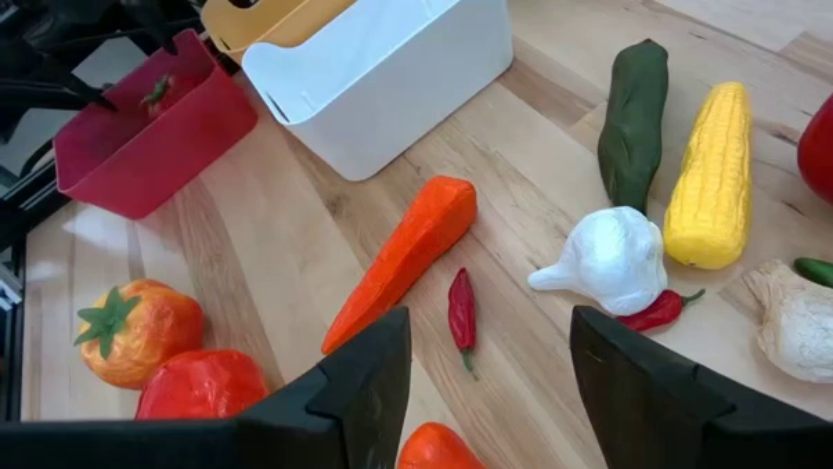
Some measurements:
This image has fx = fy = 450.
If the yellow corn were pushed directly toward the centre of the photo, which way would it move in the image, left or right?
Left.
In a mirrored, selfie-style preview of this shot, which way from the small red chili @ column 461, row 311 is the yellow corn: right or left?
Left.
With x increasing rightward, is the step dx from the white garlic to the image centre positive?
No.
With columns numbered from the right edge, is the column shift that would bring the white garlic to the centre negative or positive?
Positive.
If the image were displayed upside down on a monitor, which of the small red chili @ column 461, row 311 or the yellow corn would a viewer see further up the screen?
The small red chili.
